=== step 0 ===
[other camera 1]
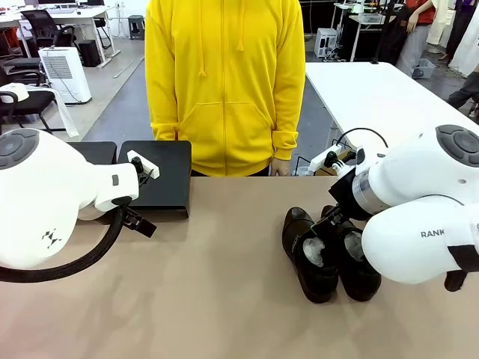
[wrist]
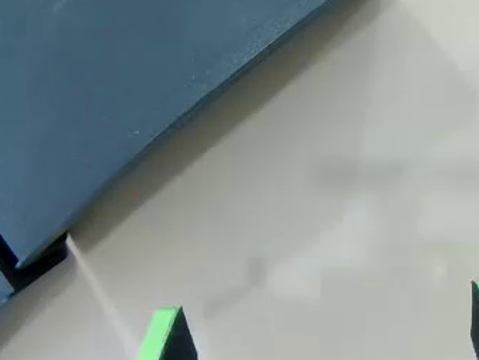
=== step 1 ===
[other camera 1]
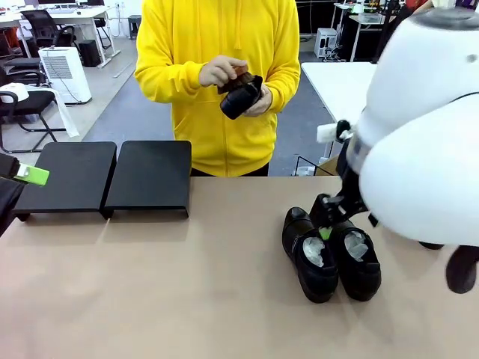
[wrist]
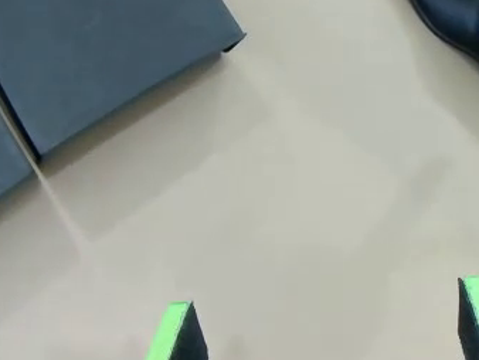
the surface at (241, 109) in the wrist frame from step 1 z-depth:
508 millimetres.
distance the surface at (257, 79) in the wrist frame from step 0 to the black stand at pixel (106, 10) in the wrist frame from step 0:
88 millimetres.
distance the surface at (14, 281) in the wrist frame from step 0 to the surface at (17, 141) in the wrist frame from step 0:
68 millimetres.
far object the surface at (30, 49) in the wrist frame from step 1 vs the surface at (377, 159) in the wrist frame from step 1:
The surface at (377, 159) in the wrist frame from step 1.
